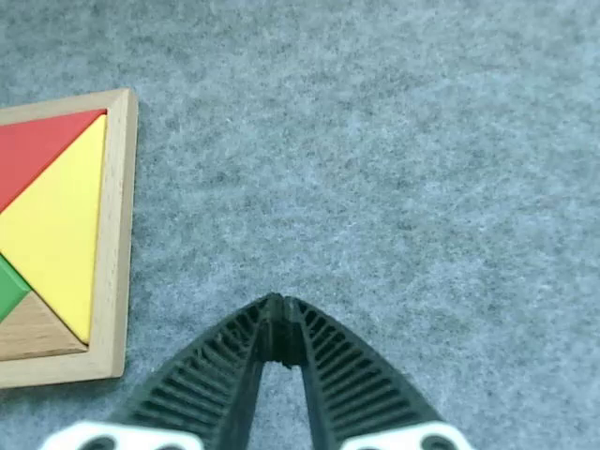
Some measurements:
33 cm — is the tray near (117, 234) closer than that to the camera? (Y/N)
Y
For the log: distance between the tray near (117, 234) and the spot at pixel (125, 186) in cm? Digits only.
2.1
Let me know whether the spot at pixel (529, 30) is farther from the camera than 9.2 cm. (Y/N)
Y
Taking 10 cm as the threshold, is the spot at pixel (112, 270) beyond it from the camera? (Y/N)
Y
Depth to the spot at pixel (125, 186), please. Answer in cm. Digits only.
17.2
How much is the distance from the spot at pixel (525, 390) to the spot at pixel (33, 254) in cm? Digits only.
18.3
